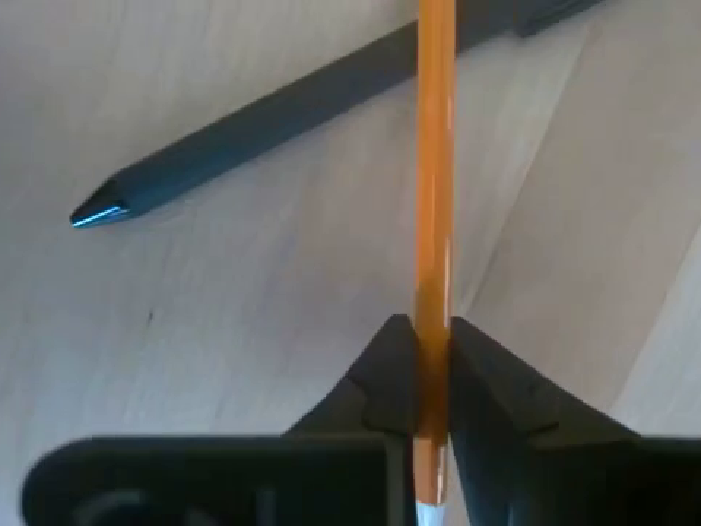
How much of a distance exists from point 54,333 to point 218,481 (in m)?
0.096

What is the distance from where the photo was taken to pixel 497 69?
109 millimetres

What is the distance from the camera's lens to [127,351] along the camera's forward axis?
0.375ft

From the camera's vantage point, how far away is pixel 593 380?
12.8cm

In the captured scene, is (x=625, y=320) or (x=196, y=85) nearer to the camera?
(x=196, y=85)

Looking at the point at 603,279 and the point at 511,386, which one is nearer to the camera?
the point at 511,386

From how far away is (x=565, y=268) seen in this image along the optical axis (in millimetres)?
120

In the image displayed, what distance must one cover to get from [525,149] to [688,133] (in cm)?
4.4

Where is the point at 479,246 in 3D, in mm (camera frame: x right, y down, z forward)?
(32, -4, 117)

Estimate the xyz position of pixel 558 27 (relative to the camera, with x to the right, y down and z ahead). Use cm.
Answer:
(4.9, -5.5, 10.8)

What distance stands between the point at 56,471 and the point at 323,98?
0.285 feet

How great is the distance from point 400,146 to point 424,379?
0.054m

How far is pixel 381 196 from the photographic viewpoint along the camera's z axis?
0.112m

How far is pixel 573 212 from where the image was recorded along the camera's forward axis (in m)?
0.117

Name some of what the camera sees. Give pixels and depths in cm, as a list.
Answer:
- orange pencil (431, 176): 9.3 cm
- black pen (300, 111): 10.4 cm

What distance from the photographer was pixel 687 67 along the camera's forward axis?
0.369 feet

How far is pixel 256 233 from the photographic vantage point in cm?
11.2
